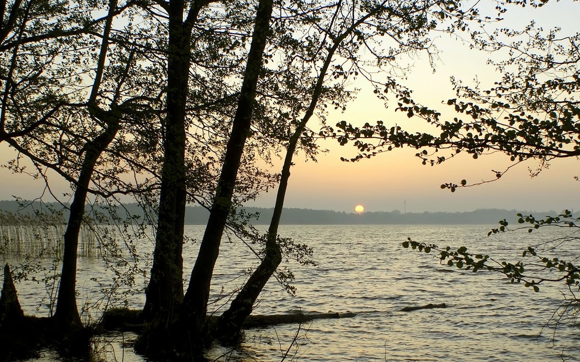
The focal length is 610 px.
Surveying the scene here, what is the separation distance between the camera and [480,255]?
453 cm

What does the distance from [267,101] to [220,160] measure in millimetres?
1665

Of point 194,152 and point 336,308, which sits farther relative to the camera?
point 336,308

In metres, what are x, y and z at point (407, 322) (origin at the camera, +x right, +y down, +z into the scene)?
(3.74, 4.51, 18.94)

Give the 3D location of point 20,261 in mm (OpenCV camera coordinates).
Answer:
(-13279, 3979, 30565)

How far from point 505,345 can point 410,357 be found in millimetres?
3172

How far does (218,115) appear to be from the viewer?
516 inches

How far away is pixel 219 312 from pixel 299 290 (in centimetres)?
841

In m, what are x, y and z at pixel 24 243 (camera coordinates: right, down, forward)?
(-15.18, 3.61, 35.40)

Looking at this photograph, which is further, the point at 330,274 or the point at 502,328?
the point at 330,274

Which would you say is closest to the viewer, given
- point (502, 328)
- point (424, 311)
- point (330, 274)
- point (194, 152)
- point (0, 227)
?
point (194, 152)

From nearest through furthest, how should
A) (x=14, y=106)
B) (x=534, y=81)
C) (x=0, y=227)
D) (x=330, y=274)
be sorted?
(x=534, y=81) → (x=14, y=106) → (x=0, y=227) → (x=330, y=274)

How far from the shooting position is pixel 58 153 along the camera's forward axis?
31.9ft

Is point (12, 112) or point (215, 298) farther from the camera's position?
point (215, 298)

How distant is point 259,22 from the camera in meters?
11.8

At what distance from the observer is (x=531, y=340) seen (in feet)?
52.3

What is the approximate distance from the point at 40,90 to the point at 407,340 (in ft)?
35.6

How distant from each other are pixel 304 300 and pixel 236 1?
15176mm

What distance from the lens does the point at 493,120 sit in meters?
4.56

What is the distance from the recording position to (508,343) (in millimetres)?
15613

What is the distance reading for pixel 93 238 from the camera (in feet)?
119

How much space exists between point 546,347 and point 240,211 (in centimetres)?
866

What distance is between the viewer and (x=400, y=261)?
51.5 m
